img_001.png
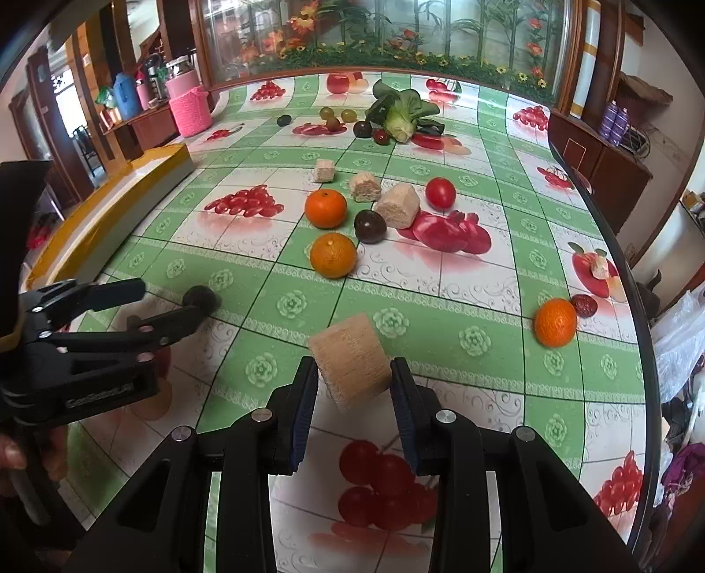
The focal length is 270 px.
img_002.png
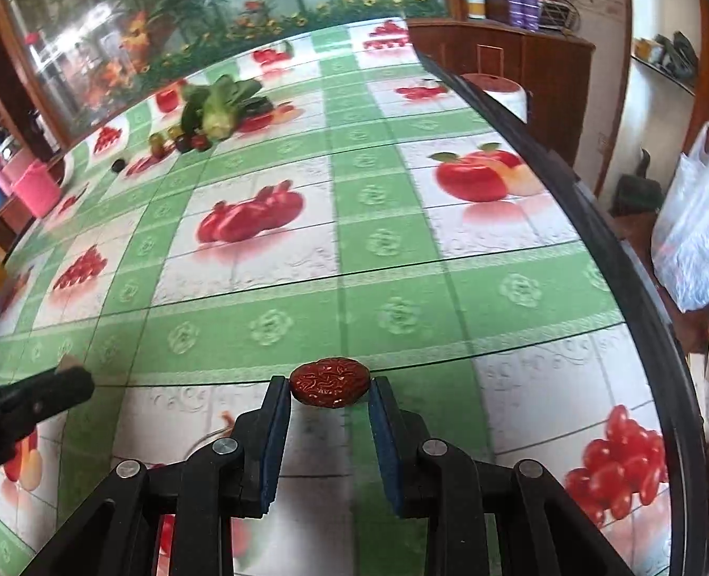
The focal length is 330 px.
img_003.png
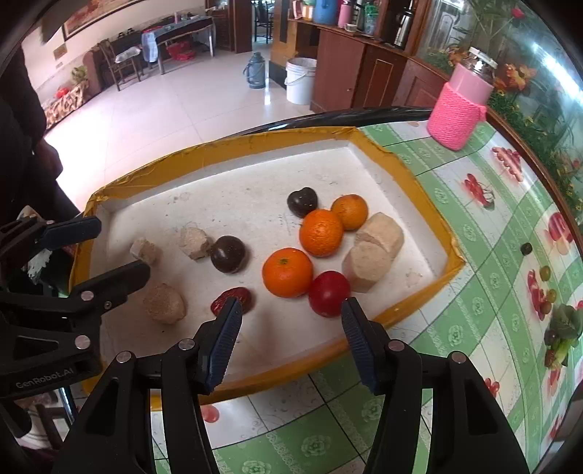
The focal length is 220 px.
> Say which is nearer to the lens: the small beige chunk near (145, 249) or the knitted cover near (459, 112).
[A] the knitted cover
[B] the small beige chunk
B
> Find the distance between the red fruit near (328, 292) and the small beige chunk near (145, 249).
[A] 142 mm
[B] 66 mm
A
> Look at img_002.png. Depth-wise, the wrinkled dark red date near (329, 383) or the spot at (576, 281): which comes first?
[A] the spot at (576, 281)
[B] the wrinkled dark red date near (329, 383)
B
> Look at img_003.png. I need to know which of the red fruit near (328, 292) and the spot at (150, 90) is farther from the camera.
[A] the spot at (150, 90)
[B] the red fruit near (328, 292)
A
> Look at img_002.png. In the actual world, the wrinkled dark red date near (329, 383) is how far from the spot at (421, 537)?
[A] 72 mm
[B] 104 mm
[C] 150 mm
A
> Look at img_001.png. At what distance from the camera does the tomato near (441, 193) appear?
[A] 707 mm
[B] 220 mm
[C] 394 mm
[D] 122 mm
B
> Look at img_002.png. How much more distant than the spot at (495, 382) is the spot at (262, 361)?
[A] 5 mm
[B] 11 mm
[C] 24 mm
C
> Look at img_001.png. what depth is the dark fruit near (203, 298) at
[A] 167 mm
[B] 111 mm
A
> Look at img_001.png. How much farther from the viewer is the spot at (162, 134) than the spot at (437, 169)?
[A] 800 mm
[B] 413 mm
A
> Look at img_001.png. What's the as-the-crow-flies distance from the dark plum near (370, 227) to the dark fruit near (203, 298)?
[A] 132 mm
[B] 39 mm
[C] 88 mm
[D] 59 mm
A
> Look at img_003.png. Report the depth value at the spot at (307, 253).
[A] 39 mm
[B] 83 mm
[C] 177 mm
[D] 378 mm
C
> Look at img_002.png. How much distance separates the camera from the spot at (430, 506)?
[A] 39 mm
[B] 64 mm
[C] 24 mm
B
